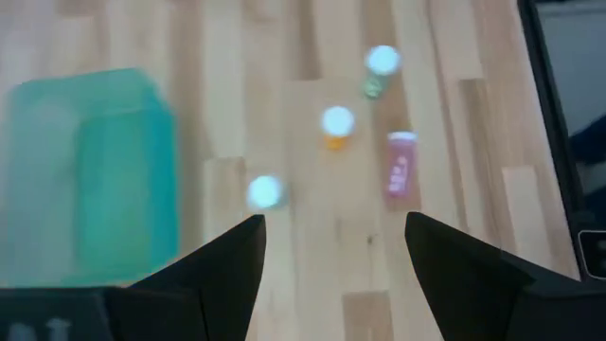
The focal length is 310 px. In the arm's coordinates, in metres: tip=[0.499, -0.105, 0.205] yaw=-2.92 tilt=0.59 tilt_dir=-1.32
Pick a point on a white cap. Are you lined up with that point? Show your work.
White cap: at (337, 118)
Spot straight below the gripper: (320, 240)
Error right in the image ~ 0.014 m
Error up in the image ~ 0.100 m
Image right, in the arm's axes = (cos(yaw), sin(yaw)) = (cos(-2.92), sin(-2.92)) = (-0.976, -0.220)
Image up, in the arm's axes = (-sin(yaw), cos(yaw)) = (0.220, -0.976)
Move = error right * image right + error up * image up = 0.014 * (-0.976, -0.220) + 0.100 * (0.220, -0.976) = (0.008, -0.101) m
Goal = tip + move = (0.499, -0.105) + (0.008, -0.101) = (0.507, -0.206) m
Distance to move = sqrt(0.008**2 + (-0.101)**2) = 0.101 m
Lined up (within 0.02 m)? 0.101 >= 0.02, so no
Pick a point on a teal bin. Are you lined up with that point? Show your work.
Teal bin: at (91, 165)
Spot straight below the gripper: (320, 240)
Error right in the image ~ -0.246 m
Error up in the image ~ 0.079 m
Image right, in the arm's axes = (cos(yaw), sin(yaw)) = (cos(-2.92), sin(-2.92)) = (-0.976, -0.220)
Image up, in the arm's axes = (-sin(yaw), cos(yaw)) = (0.220, -0.976)
Move = error right * image right + error up * image up = -0.246 * (-0.976, -0.220) + 0.079 * (0.220, -0.976) = (0.257, -0.023) m
Goal = tip + move = (0.499, -0.105) + (0.257, -0.023) = (0.756, -0.128) m
Distance to move = sqrt(0.257**2 + (-0.023)**2) = 0.258 m
Lined up (within 0.02 m)? 0.258 >= 0.02, so no
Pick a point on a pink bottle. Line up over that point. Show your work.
Pink bottle: at (402, 138)
Spot straight below the gripper: (320, 240)
Error right in the image ~ 0.081 m
Error up in the image ~ 0.097 m
Image right, in the arm's axes = (cos(yaw), sin(yaw)) = (cos(-2.92), sin(-2.92)) = (-0.976, -0.220)
Image up, in the arm's axes = (-sin(yaw), cos(yaw)) = (0.220, -0.976)
Move = error right * image right + error up * image up = 0.081 * (-0.976, -0.220) + 0.097 * (0.220, -0.976) = (-0.058, -0.112) m
Goal = tip + move = (0.499, -0.105) + (-0.058, -0.112) = (0.441, -0.217) m
Distance to move = sqrt((-0.058)**2 + (-0.112)**2) = 0.126 m
Already lined up (within 0.02 m)? 0.126 >= 0.02, so no
